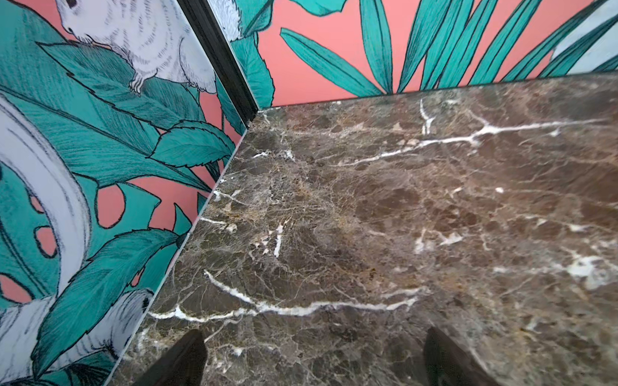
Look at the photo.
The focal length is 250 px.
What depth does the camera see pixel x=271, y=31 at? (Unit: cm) Approx. 40.8 cm.
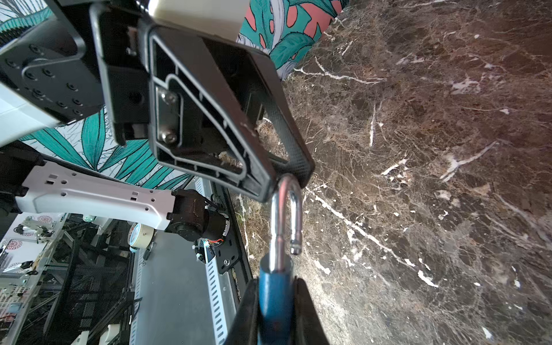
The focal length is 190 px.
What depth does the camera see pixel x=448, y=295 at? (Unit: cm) Approx. 21.6 cm.
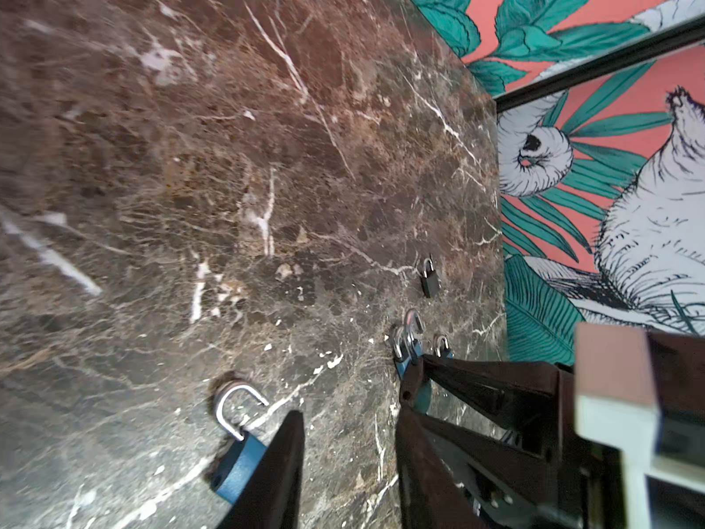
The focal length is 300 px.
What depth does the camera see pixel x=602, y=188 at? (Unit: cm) Approx. 64.4 cm.
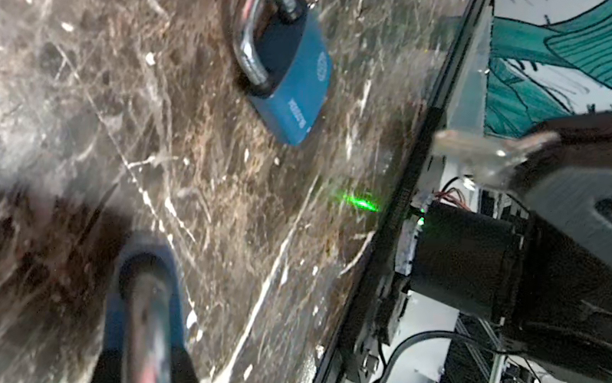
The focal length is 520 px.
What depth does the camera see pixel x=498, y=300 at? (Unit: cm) Approx. 37.6 cm.
